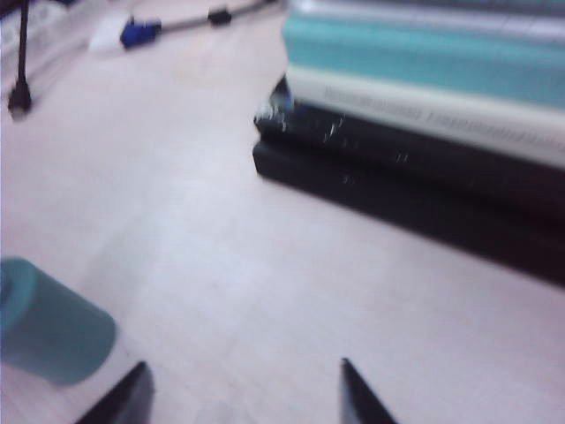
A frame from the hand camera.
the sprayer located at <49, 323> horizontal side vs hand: left
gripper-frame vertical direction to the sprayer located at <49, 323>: down
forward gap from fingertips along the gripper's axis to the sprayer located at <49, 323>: 7 centimeters
